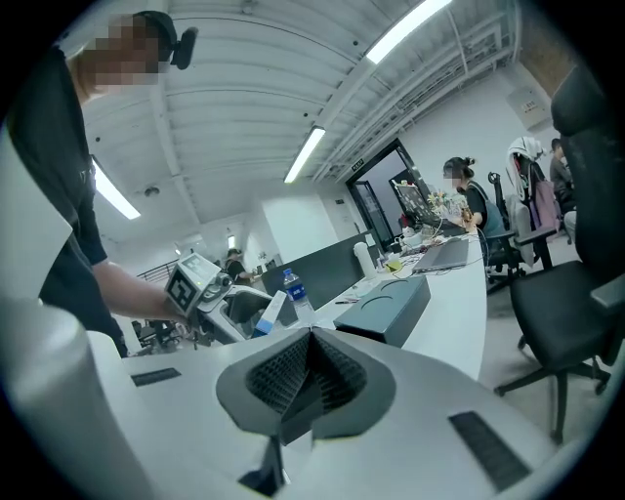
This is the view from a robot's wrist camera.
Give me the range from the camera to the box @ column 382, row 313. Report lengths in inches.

11.0 in.

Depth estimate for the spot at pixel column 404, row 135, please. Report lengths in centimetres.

222.9 cm.

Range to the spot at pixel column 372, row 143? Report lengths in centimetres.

253.3 cm.

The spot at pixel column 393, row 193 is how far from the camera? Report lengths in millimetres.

3197 mm.

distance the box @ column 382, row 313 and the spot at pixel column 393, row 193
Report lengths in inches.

147.9 in.

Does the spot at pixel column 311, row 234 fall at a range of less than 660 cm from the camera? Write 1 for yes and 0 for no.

1

